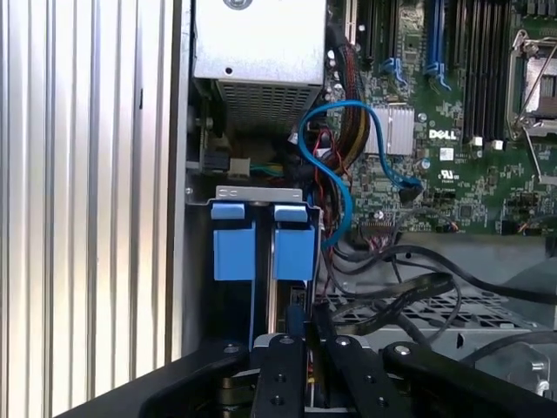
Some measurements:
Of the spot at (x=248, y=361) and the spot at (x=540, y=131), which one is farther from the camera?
The spot at (x=540, y=131).
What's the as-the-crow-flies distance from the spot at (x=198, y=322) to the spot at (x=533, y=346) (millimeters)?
216 mm.
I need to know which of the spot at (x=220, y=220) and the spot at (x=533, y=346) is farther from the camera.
The spot at (x=533, y=346).
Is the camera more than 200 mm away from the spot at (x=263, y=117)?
Yep.
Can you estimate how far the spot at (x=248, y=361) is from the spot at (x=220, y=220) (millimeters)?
86 mm.
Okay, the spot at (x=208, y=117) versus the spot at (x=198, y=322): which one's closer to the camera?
The spot at (x=208, y=117).
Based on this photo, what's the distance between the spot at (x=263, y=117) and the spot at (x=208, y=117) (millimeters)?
58 mm.
